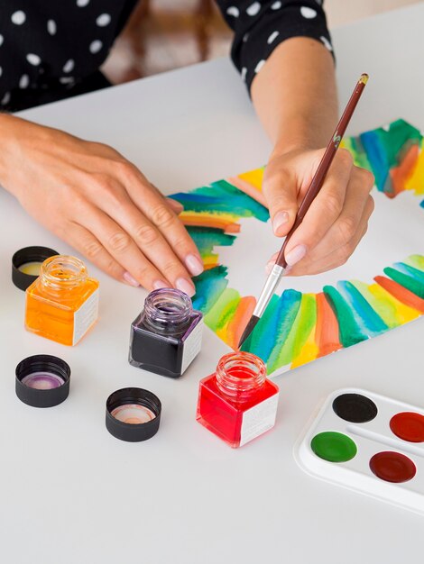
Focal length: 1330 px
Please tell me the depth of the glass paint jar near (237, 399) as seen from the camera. 81.7 centimeters
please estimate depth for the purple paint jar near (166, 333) 85.1 centimeters
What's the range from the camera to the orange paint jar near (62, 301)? 86.8 centimeters
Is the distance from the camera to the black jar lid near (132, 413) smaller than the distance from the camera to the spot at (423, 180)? Yes
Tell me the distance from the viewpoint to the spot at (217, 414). 82.0 centimeters
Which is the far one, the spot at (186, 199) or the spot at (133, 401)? The spot at (186, 199)
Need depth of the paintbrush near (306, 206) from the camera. 90.3 centimeters
